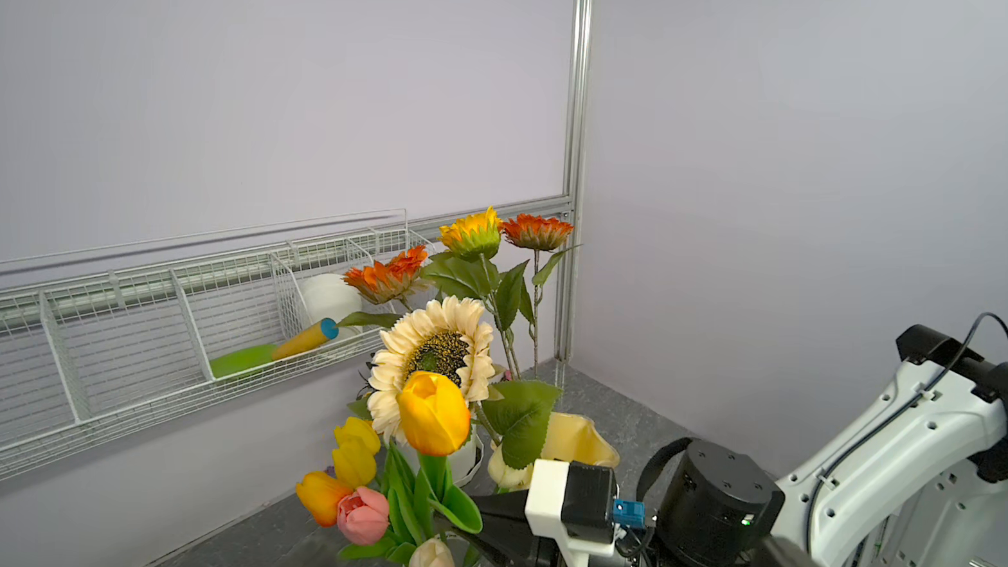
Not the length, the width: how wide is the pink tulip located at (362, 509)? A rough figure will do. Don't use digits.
Four centimetres
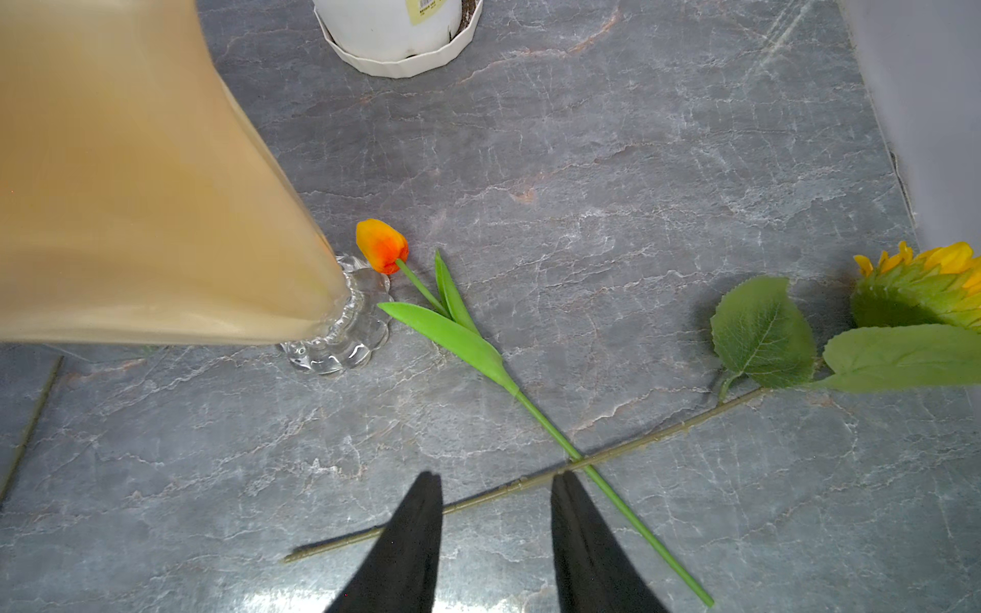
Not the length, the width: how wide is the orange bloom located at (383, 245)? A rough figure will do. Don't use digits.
Four centimetres
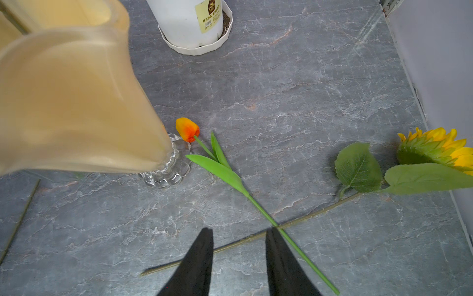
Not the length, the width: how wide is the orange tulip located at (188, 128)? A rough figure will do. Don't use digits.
Four centimetres
